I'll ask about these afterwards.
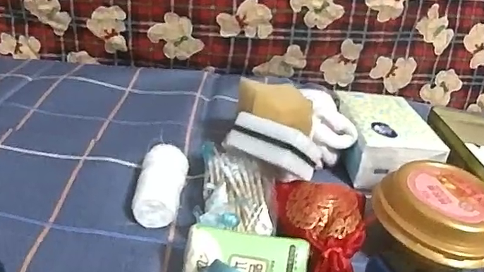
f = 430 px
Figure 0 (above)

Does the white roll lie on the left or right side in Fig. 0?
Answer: Left.
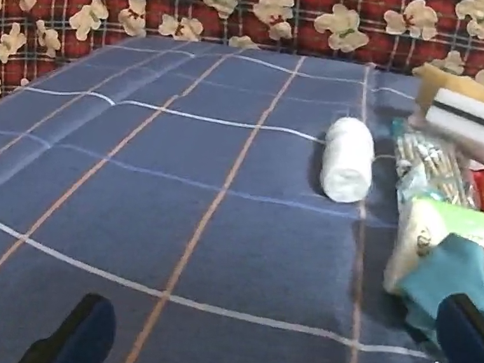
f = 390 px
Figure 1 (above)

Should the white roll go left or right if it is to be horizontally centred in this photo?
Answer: Left.
